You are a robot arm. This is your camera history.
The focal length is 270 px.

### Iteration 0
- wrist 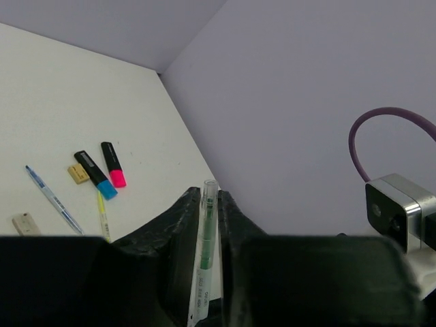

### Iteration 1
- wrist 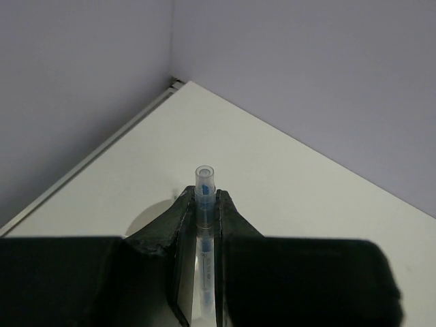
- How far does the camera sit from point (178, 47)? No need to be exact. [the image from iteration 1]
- 60 cm
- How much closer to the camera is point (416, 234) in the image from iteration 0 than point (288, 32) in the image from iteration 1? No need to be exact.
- 29 cm

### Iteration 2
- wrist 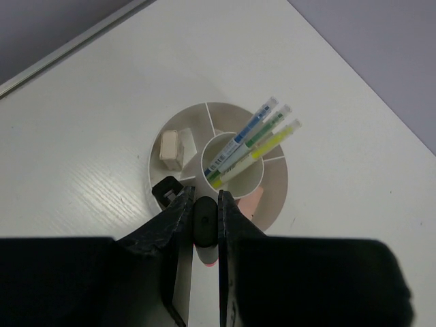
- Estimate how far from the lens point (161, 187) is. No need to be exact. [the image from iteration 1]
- 47 cm

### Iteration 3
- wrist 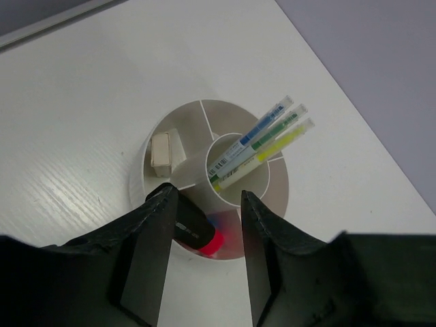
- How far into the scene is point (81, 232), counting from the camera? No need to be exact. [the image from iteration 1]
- 40 cm
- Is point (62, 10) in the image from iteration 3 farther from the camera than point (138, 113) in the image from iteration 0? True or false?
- false
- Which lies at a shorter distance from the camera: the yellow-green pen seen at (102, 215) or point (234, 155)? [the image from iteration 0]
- the yellow-green pen seen at (102, 215)
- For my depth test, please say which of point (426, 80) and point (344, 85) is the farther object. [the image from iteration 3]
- point (344, 85)
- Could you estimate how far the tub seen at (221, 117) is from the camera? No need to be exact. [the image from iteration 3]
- 29 cm
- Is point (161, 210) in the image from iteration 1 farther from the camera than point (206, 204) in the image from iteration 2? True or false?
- true
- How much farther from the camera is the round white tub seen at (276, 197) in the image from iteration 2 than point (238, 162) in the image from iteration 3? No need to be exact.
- 5 cm
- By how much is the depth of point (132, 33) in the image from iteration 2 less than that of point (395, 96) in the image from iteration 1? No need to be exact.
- 6 cm
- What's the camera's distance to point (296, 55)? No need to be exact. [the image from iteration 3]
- 48 cm
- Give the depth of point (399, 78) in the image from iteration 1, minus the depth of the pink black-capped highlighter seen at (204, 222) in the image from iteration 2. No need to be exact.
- 30 cm
